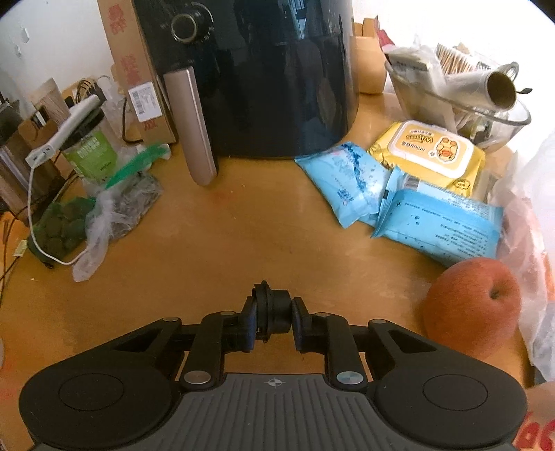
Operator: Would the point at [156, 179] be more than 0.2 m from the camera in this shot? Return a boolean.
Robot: true
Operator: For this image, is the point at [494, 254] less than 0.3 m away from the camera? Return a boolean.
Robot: true
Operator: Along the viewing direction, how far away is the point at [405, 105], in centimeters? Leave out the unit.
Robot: 27.9
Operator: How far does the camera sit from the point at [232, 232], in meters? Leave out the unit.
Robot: 0.265
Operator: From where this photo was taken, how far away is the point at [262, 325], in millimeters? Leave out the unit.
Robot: 121
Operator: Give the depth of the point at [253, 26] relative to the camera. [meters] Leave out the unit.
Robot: 0.178
